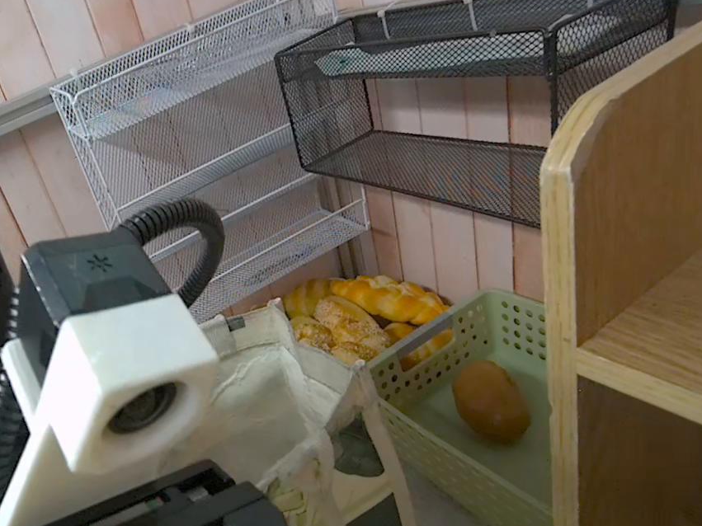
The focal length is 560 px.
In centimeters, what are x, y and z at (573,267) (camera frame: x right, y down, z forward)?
(7.0, 0.3, 21.7)

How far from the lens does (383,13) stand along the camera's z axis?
64.2cm

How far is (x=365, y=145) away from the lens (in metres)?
0.71

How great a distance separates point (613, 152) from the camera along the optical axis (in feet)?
0.70

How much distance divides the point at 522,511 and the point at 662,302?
11.71 inches

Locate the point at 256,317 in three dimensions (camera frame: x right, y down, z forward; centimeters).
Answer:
(-7.9, 4.2, 44.6)

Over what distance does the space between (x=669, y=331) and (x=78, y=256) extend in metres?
0.20

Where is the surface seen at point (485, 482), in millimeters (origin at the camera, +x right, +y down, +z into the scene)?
(106, 176, 508)

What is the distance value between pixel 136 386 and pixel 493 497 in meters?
0.47

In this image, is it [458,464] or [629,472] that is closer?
[629,472]

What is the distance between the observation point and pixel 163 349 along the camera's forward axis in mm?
106

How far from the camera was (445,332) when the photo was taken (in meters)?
0.69

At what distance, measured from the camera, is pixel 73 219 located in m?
0.66

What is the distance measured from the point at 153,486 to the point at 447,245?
2.148 feet

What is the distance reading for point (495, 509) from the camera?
0.52m

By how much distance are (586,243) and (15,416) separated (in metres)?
0.19

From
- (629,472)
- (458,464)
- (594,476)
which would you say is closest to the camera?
(594,476)

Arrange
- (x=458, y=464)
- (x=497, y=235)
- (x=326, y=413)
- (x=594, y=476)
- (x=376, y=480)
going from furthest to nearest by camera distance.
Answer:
1. (x=497, y=235)
2. (x=458, y=464)
3. (x=376, y=480)
4. (x=326, y=413)
5. (x=594, y=476)

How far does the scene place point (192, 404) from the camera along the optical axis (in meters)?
0.11

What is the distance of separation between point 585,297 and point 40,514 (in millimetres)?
194

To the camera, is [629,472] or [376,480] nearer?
[629,472]

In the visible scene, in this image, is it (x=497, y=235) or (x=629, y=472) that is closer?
(x=629, y=472)

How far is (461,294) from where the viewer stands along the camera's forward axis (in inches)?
31.61
